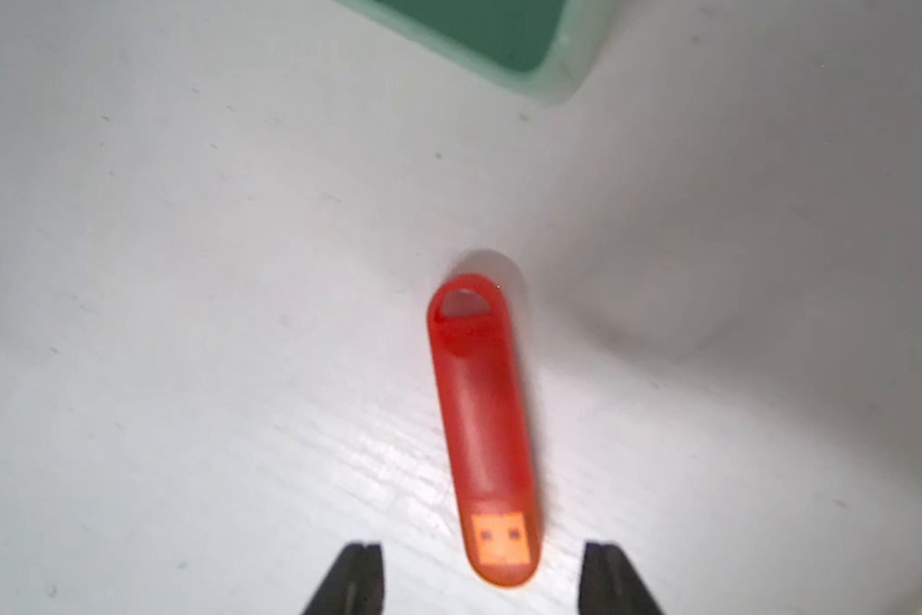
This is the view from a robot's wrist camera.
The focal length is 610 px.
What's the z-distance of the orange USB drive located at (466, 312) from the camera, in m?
It's 0.128m away.
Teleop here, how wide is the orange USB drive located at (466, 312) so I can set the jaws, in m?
Around 0.016m across.
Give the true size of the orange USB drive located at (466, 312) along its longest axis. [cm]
6.3cm or so.
